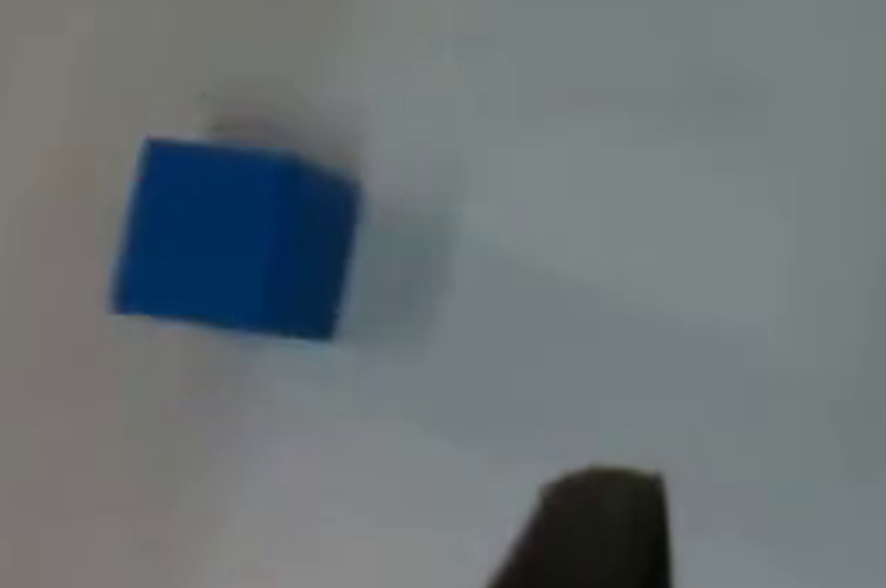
> what is distance of the small blue block at x=243, y=232 to the camera
Round it.
36cm
> How wide is the small blue block at x=243, y=232 where the fingers would close on it? Round it.
4cm
